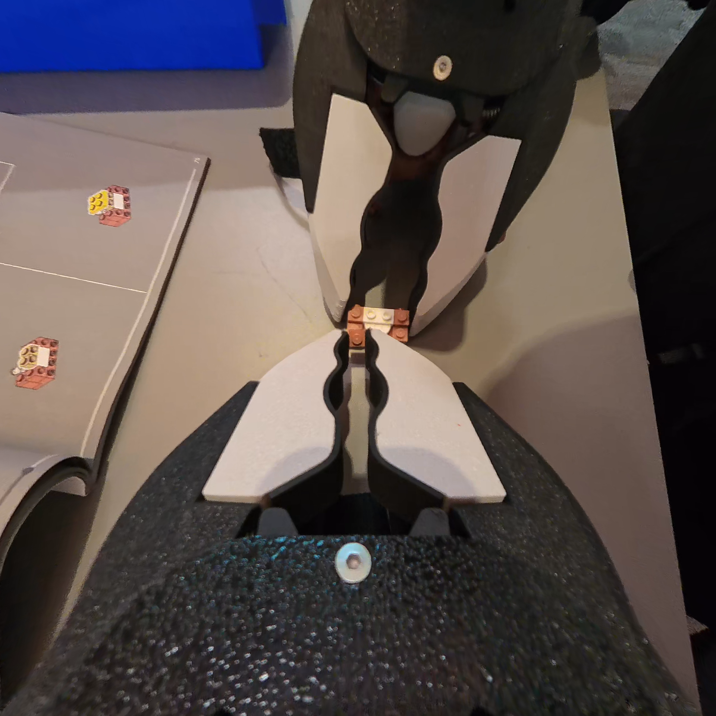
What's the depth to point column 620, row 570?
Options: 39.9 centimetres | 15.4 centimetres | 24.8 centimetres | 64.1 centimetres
15.4 centimetres
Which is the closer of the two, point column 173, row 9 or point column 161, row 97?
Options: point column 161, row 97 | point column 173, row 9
point column 173, row 9
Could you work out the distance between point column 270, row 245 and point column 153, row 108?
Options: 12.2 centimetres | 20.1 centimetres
12.2 centimetres
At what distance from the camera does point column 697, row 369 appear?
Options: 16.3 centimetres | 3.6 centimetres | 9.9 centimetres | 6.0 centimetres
16.3 centimetres
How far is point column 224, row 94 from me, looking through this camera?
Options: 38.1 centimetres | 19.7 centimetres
19.7 centimetres
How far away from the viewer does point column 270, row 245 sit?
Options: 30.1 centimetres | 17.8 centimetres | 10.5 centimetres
17.8 centimetres
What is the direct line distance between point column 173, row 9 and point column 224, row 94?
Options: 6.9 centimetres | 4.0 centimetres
4.0 centimetres
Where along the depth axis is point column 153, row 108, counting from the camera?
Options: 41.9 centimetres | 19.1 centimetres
19.1 centimetres
